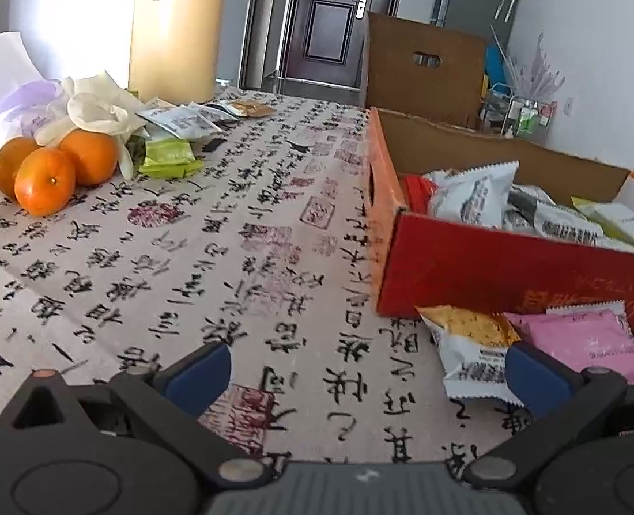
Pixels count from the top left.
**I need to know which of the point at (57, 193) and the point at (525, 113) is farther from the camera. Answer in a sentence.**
In this photo, of the point at (57, 193) and the point at (525, 113), the more distant one is the point at (525, 113).

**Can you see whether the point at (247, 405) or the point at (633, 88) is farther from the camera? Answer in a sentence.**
Measured from the camera, the farther of the point at (247, 405) and the point at (633, 88) is the point at (633, 88).

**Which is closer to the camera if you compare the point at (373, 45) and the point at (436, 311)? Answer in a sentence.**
Looking at the point at (373, 45) and the point at (436, 311), what sits nearer the lens is the point at (436, 311).

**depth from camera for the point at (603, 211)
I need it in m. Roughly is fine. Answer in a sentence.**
From the lens, the point at (603, 211) is about 0.33 meters away.

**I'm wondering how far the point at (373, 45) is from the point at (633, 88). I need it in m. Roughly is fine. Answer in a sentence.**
The point at (633, 88) and the point at (373, 45) are 1.03 meters apart.

